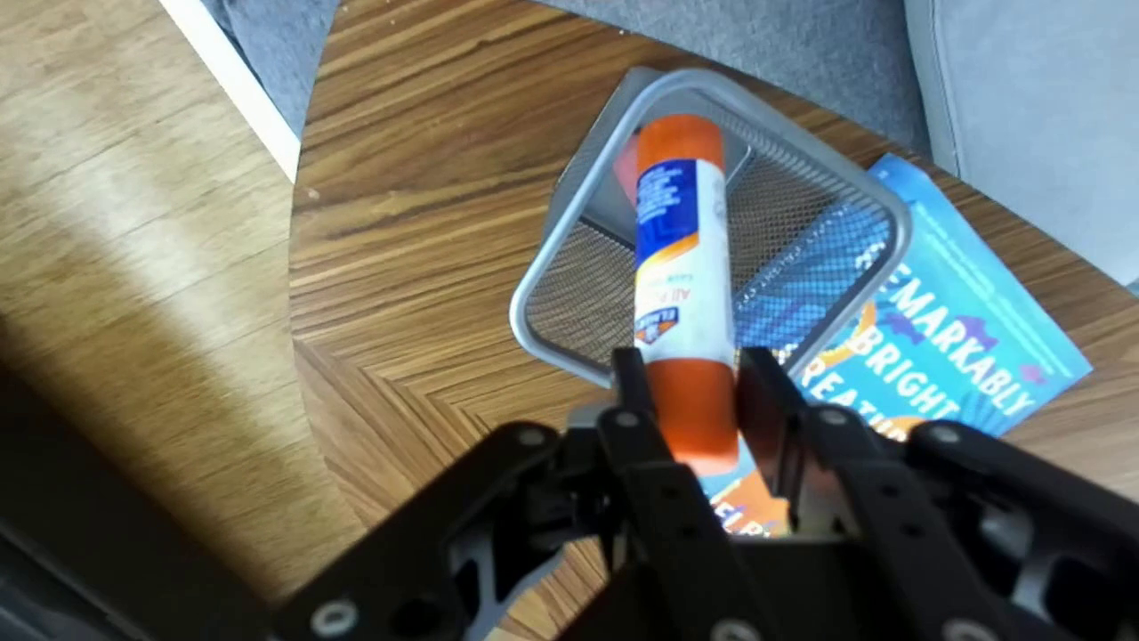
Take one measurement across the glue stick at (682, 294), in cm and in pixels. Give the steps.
True size ≈ 2.7 cm
Opposite edges: (634, 296), (729, 293)
Size in pixels = sqrt((729 - 634)^2 + (296 - 293)^2) = 95 px
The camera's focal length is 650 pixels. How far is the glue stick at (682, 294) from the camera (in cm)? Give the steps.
Depth = focal length * true size / size in pixels = 650 * 2.7 / 95 = 18.5 cm
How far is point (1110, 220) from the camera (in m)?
0.69
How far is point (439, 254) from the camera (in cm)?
30.2
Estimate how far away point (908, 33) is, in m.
0.74
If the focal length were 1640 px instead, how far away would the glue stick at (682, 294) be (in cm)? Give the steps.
Depth = focal length * true size / size in pixels = 1640 * 2.7 / 95 = 46.6 cm
